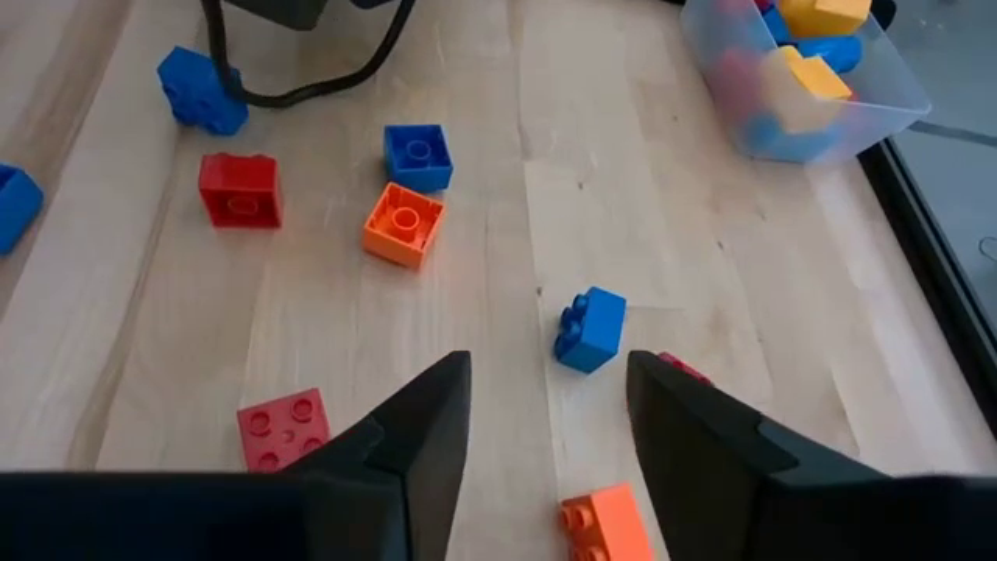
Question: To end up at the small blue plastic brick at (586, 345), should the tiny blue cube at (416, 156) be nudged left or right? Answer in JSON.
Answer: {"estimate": "right"}

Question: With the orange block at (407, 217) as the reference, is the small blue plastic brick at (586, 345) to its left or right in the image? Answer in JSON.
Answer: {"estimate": "right"}

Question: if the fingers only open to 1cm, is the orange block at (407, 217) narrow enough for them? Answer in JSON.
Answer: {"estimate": false}

